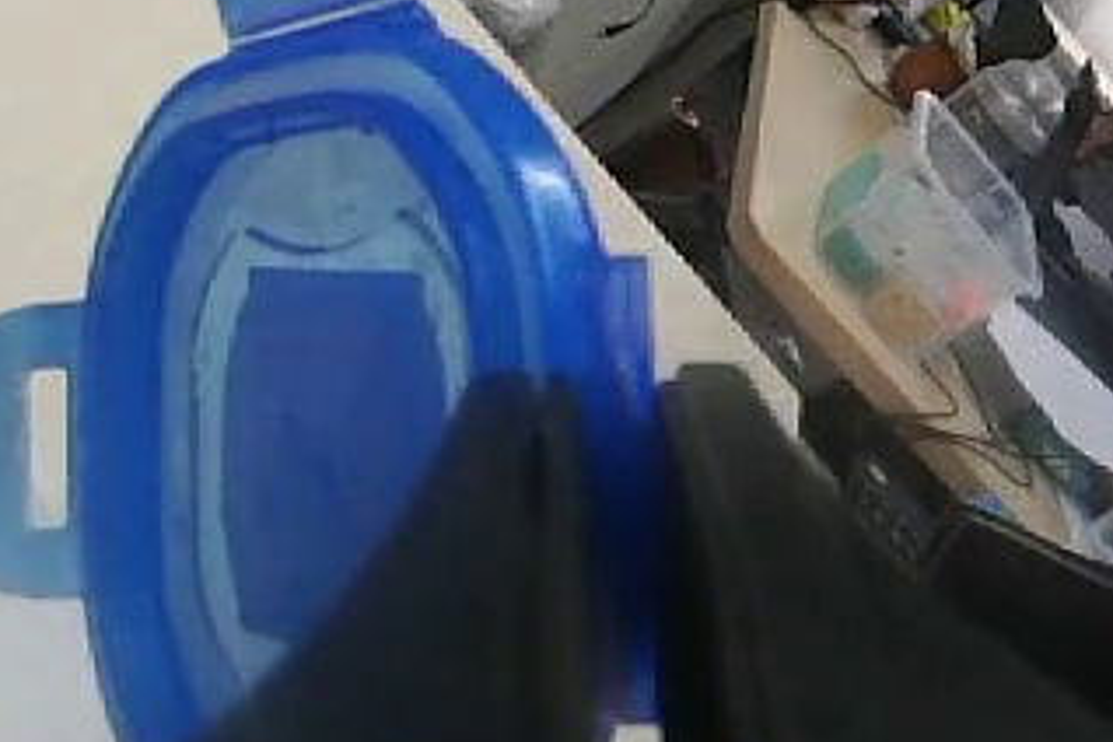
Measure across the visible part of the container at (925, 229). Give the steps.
True size: about 15.5 cm
Opposite edges: (859, 159), (989, 310)
Size in the image = sqrt((989 - 859)^2 + (310 - 159)^2) = 199 px
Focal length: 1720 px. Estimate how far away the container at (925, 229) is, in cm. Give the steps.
Depth = focal length * true size / size in the image = 1720 * 15.5 / 199 = 134.0 cm
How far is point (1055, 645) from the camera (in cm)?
43.6
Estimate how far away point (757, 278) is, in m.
1.259
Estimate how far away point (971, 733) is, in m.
0.074
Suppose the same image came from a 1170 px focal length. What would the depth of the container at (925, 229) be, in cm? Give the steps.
Depth = focal length * true size / size in the image = 1170 * 15.5 / 199 = 91.1 cm
